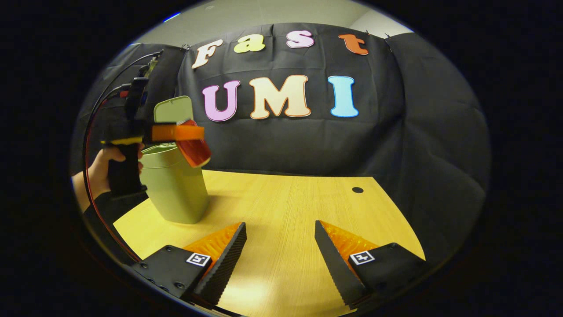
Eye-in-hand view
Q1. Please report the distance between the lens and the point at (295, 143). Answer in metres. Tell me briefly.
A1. Roughly 0.767 metres from the viewpoint.

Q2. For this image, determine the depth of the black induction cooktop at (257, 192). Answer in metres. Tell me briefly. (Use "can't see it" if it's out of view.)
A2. can't see it

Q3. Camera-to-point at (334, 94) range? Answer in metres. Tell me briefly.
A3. It's roughly 0.620 metres from the lens.

